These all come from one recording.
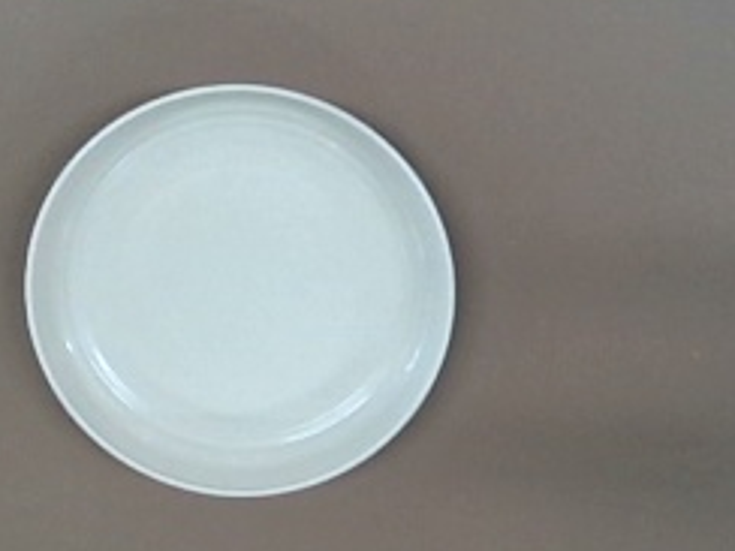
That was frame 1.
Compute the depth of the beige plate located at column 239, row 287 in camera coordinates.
I'd estimate 560 mm.
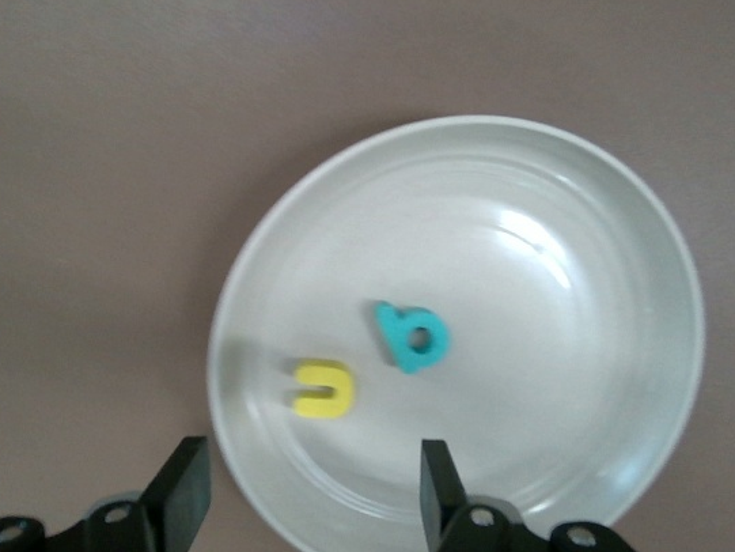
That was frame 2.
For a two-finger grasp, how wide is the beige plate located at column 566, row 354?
I'd say 197 mm.
